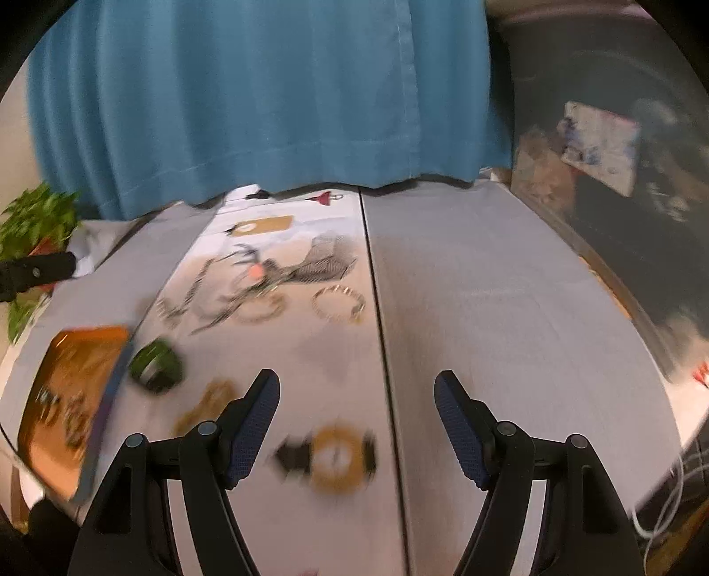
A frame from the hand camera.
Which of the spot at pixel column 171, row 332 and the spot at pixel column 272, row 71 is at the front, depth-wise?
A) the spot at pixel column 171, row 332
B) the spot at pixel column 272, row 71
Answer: A) the spot at pixel column 171, row 332
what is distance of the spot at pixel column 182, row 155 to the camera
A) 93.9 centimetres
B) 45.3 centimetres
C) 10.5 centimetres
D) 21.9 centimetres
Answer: B) 45.3 centimetres
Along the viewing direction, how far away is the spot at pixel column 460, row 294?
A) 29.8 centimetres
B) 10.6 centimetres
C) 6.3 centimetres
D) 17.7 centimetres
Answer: A) 29.8 centimetres
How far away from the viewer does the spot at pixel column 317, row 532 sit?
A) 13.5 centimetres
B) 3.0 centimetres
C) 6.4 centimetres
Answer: A) 13.5 centimetres
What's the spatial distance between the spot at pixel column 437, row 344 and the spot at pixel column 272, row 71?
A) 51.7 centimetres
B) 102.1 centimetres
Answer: A) 51.7 centimetres
